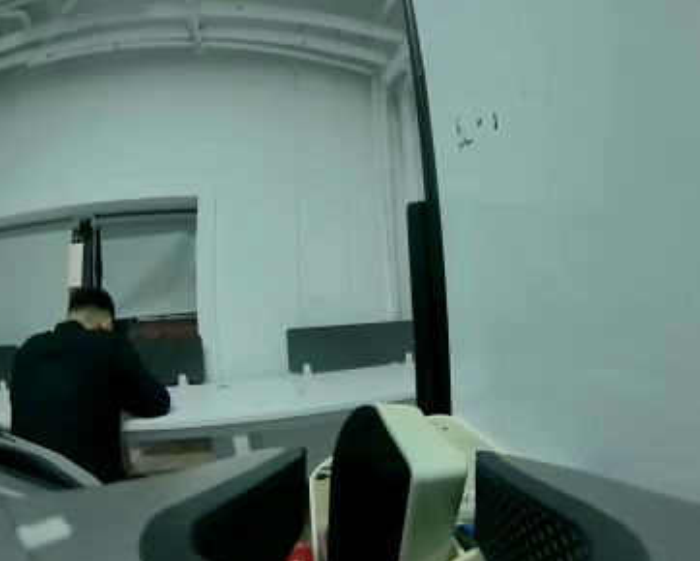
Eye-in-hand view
<question>Estimate depth: the point at (x=424, y=291). I need it in centimeters.</question>
<answer>21.9cm.</answer>
<question>Please determine how far apart the point at (x=132, y=244) and the point at (x=486, y=78) are. I need it in centimeters.</question>
<answer>208.5cm.</answer>
<question>What's the range from the camera to the point at (x=132, y=244)? I need it in centimeters.</question>
<answer>165.2cm.</answer>
